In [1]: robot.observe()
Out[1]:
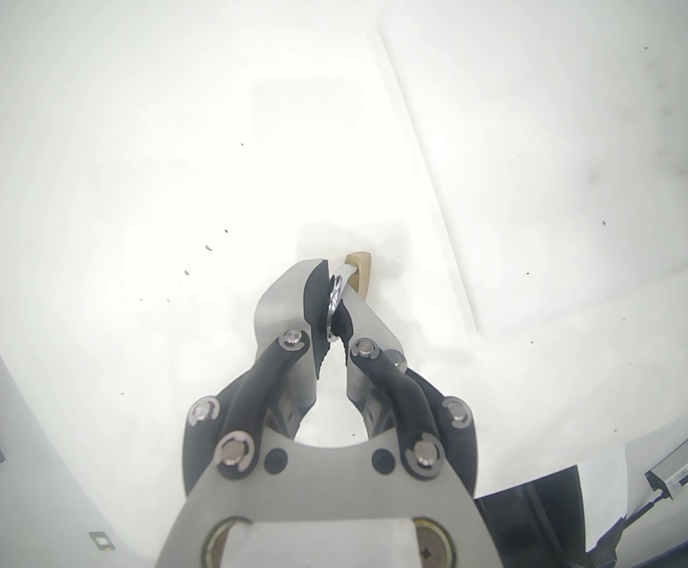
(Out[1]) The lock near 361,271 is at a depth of 151mm.
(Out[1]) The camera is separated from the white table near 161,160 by 162mm.
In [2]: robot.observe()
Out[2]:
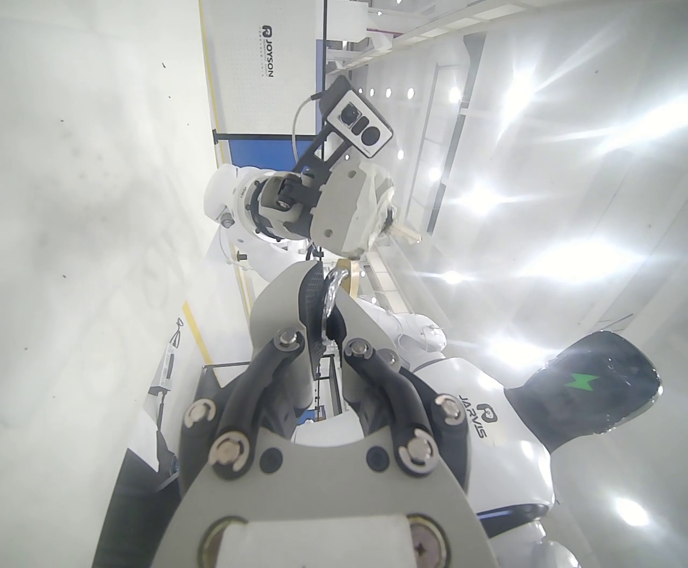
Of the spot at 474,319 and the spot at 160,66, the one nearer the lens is the spot at 160,66.
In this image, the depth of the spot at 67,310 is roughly 178mm.
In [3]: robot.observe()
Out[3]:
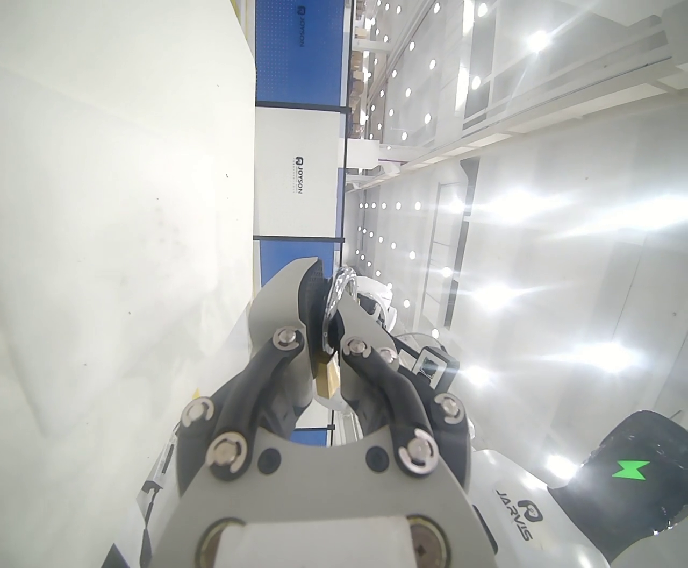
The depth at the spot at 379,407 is 83mm.
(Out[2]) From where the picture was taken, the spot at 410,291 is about 5649mm away.
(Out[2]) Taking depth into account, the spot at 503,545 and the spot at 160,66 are 834mm apart.
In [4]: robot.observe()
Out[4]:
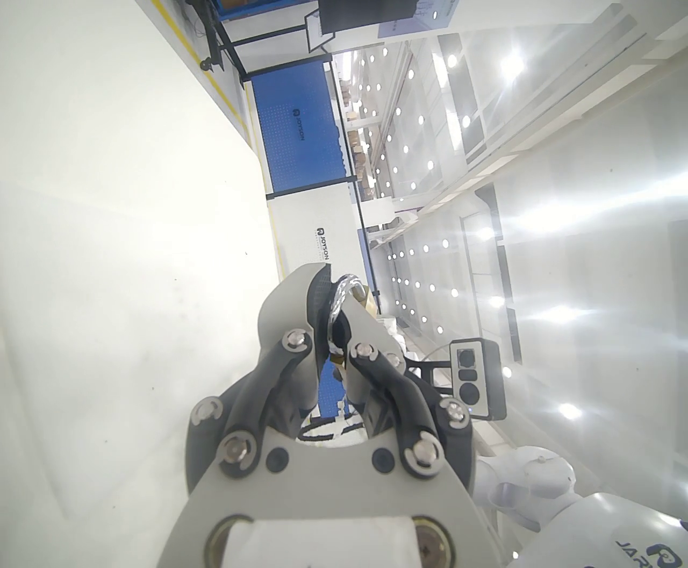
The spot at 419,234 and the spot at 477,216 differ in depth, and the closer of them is the spot at 477,216.
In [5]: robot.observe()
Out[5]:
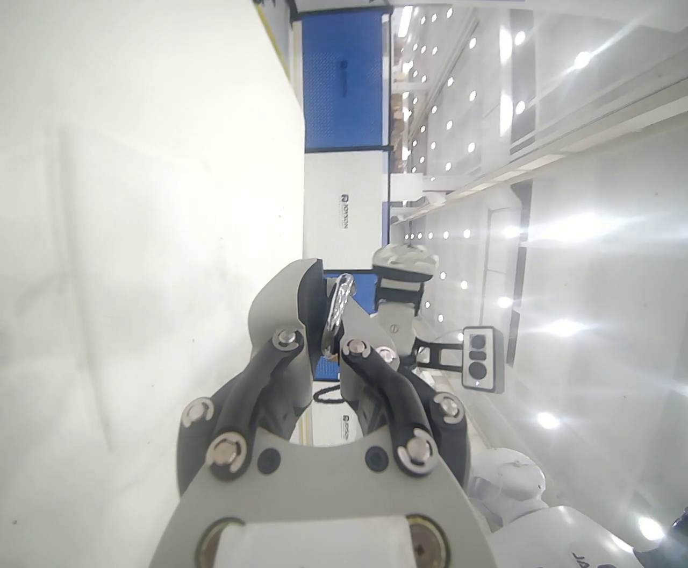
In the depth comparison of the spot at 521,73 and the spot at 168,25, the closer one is the spot at 168,25.
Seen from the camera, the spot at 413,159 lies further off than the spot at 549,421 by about 3347mm.
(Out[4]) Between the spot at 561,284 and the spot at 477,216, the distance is 1939mm.
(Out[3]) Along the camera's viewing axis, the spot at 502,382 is 3600mm out.
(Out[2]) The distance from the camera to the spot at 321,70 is 2417mm.
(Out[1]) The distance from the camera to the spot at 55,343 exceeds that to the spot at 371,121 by 42mm.
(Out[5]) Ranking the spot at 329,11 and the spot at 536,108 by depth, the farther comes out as the spot at 536,108.
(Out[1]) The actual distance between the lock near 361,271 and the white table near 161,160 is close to 149mm.
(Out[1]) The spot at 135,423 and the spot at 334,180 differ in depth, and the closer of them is the spot at 334,180.
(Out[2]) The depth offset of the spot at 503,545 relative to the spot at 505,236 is -3365mm.
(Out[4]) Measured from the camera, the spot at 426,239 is 6529mm away.
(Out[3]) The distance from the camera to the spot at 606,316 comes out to 2452mm.
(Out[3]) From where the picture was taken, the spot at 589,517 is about 357mm away.
